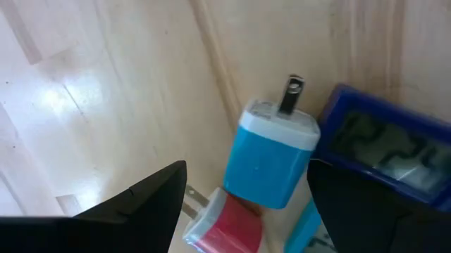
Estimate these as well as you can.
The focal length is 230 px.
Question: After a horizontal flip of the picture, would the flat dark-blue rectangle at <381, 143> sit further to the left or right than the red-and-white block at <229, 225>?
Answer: Left

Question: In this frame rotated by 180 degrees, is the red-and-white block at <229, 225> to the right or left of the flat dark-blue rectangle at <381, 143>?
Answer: Right

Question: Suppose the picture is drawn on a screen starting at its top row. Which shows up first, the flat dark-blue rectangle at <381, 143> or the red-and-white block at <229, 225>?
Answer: The flat dark-blue rectangle

